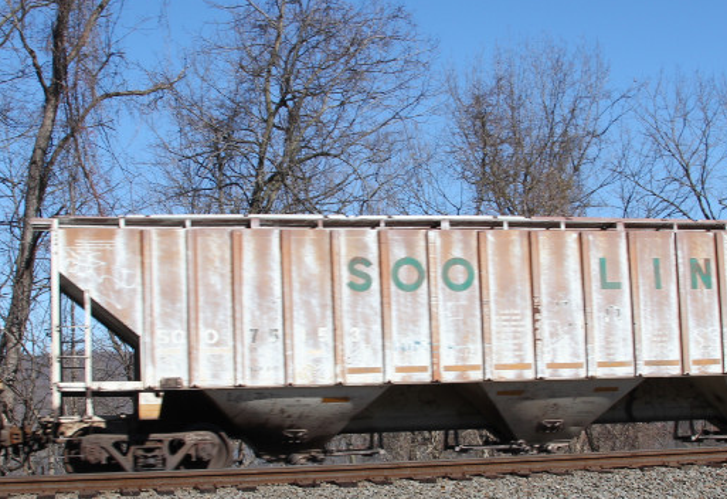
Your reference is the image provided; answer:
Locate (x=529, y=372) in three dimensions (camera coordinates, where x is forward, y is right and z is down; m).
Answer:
(12.18, 2.27, 1.68)

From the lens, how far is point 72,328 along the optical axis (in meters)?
11.7

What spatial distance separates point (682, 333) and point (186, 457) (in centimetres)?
713

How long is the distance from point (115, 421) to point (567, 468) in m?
5.84

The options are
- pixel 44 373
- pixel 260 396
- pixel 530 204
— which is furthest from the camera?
pixel 530 204

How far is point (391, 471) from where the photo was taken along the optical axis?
34.8 feet

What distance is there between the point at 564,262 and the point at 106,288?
6.16 metres

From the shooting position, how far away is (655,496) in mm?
9288

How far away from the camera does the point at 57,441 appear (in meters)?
11.4

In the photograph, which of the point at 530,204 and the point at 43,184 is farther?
the point at 530,204

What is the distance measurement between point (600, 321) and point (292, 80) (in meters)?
12.7

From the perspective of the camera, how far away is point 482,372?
12038mm

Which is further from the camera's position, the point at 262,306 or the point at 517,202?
the point at 517,202

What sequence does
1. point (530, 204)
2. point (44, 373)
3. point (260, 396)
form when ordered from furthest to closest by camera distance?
point (530, 204) → point (44, 373) → point (260, 396)

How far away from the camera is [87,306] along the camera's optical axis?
11.4 metres

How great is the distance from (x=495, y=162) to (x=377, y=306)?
15187mm

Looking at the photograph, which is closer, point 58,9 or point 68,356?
point 68,356

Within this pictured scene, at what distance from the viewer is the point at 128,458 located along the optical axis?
11501 millimetres

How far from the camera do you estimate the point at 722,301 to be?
12.9 meters

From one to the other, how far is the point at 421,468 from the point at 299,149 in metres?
13.2

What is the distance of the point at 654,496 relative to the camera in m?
9.28

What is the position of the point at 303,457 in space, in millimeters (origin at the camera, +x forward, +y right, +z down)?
(12568, -838, 2941)

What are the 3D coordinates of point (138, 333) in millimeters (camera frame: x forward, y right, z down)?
(11426, -2848, 1080)
